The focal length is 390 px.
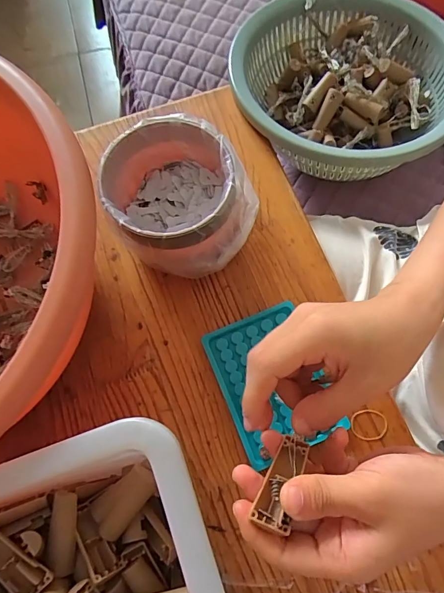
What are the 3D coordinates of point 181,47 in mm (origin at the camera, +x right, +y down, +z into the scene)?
(-56, -371, 613)

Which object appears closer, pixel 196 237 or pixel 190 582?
pixel 190 582

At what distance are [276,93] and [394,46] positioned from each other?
17.3 centimetres

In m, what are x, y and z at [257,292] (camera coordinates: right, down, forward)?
(0.038, -0.003, 0.392)

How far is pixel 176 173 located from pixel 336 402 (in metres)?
0.282

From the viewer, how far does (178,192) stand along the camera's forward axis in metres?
0.393

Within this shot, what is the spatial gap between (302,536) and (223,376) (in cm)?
18.2

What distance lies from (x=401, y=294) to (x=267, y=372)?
4.02 inches

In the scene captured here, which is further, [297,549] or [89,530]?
[89,530]

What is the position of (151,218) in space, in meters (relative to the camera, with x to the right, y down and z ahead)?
(-0.065, -0.075, 0.396)

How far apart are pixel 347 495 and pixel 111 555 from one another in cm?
16.6

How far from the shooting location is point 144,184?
1.322 ft

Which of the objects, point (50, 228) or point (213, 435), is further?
point (50, 228)

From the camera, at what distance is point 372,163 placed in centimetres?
40.6

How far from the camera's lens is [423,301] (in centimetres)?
22.3

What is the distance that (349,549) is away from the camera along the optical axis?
17.9 cm

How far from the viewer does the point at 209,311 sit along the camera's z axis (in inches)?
15.36

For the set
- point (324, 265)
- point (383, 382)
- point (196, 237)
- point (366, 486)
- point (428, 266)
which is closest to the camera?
point (366, 486)

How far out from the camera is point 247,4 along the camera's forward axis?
2.048 feet

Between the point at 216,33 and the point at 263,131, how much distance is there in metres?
0.279

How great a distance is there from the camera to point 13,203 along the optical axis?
429 millimetres

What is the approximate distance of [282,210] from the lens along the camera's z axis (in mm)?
414

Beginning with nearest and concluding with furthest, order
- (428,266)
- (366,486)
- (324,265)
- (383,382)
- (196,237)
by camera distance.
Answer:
(366,486), (383,382), (428,266), (196,237), (324,265)
